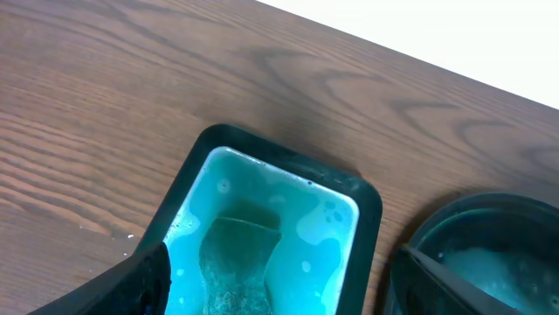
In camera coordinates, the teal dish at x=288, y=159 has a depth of 28.7 cm.
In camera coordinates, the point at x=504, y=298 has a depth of 29.5 cm.
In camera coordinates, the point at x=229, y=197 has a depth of 28.1 cm.
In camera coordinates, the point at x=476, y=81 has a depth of 42.5 cm.
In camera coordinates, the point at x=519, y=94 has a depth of 43.2 cm.
